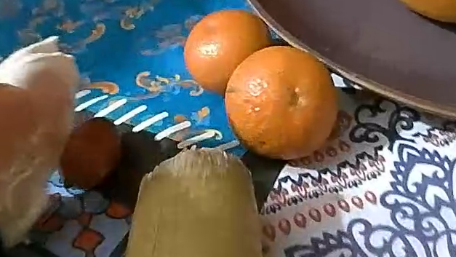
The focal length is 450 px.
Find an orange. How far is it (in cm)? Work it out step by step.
Position in the image: (281, 93)
Endpoints: (229, 81), (334, 123)
Apparent span = √((334 - 229)² + (123 - 81)²) = 113 px
Real span ≈ 3.6 cm
Distance from the camera = focal length · real span / apparent span = 450 · 3.6 / 113 = 14.3 cm
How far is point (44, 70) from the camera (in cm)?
12.0
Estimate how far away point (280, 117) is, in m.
0.132
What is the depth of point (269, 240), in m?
0.134
